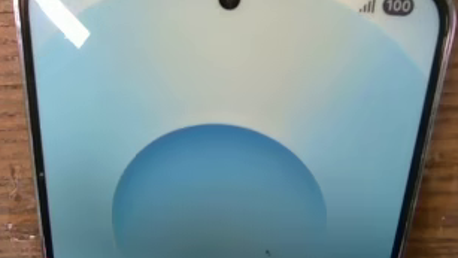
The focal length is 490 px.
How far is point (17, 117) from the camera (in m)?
0.10
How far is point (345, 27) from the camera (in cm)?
8.2
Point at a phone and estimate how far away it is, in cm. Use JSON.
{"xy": [236, 78], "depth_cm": 8.5}
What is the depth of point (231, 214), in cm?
9.5
